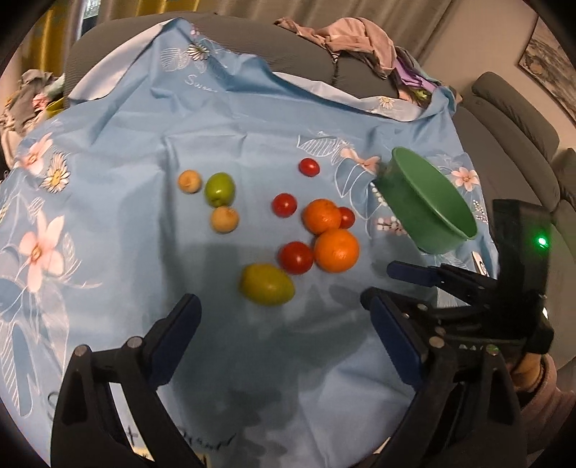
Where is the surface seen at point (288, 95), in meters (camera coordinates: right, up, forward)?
(0.001, 0.375, 0.505)

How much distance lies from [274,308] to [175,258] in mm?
97

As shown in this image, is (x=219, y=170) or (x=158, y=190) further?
(x=219, y=170)

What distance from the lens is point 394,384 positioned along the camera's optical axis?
0.525 ft

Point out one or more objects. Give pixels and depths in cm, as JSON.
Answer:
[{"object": "green bowl", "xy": [428, 205], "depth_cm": 23.7}, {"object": "blue floral cloth", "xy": [118, 119], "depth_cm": 24.7}]

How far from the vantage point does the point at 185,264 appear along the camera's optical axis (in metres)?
0.178

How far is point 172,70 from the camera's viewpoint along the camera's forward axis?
32.8cm

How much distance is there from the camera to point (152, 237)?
15.3 cm

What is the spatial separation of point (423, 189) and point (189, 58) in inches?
23.37

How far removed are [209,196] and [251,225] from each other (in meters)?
0.053

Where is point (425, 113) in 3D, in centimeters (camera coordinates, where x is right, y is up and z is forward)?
(46.4, 41.3, 55.6)

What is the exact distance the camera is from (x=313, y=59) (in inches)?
18.57

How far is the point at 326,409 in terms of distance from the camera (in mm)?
131

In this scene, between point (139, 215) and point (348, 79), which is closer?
point (139, 215)

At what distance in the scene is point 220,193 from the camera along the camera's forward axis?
0.211m

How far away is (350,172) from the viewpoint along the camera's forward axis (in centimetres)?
31.7

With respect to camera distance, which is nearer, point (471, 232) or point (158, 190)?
point (158, 190)

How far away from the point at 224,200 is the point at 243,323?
0.122m
